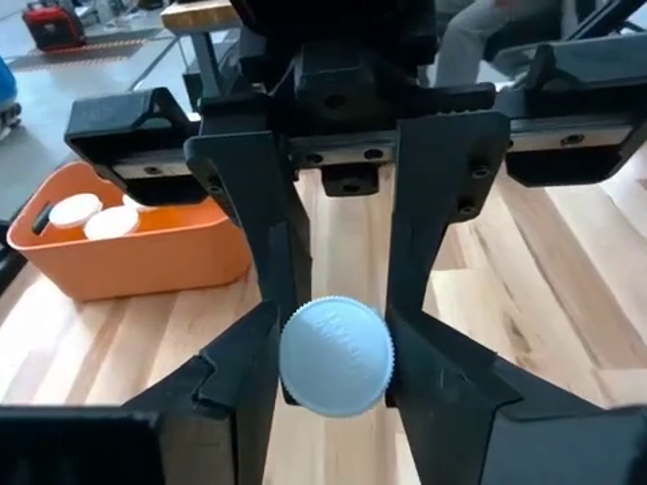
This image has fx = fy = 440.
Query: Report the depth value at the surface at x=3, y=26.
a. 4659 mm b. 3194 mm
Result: a. 4659 mm
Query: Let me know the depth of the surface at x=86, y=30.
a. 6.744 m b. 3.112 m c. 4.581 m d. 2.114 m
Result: c. 4.581 m
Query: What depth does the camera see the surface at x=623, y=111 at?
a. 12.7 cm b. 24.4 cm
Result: a. 12.7 cm
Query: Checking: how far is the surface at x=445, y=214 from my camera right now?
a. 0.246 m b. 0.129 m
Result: b. 0.129 m
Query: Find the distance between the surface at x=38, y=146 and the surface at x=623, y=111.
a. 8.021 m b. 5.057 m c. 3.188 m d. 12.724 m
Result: c. 3.188 m
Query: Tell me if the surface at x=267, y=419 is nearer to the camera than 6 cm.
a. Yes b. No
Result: b. No
